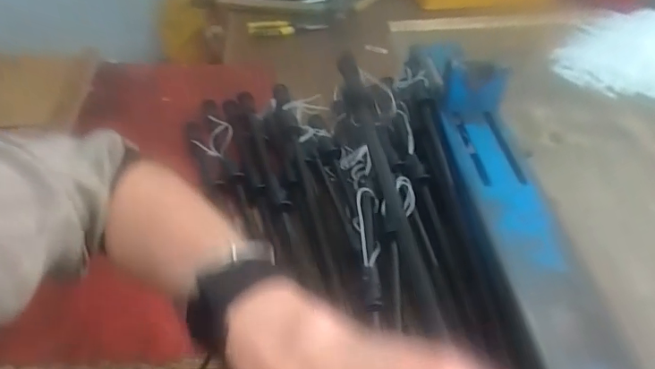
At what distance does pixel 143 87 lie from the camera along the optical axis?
0.768 m

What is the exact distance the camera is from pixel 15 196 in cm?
26.1

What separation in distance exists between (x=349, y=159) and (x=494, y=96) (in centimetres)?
19.0

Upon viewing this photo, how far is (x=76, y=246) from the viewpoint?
0.299 m

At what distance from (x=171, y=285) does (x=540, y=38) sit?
963 millimetres

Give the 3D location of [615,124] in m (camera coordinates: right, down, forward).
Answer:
(0.414, -0.086, 0.727)

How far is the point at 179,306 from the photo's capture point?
27.8 cm

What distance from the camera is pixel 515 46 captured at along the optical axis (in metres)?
1.019

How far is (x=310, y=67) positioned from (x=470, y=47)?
320 mm

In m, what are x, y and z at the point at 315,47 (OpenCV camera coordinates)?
(-0.023, -0.260, 0.962)

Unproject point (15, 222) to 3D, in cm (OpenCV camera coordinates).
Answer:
(-16.0, 2.0, 25.9)

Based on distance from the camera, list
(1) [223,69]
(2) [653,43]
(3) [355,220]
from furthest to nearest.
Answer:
(1) [223,69]
(2) [653,43]
(3) [355,220]

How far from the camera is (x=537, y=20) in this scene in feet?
3.264

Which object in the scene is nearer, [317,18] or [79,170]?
[79,170]

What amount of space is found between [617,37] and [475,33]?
0.803ft

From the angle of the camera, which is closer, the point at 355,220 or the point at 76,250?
the point at 76,250

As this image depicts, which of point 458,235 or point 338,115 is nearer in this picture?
point 458,235

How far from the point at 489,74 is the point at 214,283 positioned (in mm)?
449

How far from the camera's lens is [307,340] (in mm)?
239

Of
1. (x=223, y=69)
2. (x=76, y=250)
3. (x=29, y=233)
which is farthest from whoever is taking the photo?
(x=223, y=69)

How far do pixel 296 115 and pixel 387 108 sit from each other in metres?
0.229

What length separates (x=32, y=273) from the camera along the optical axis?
0.875ft

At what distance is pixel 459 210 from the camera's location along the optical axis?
0.567 m
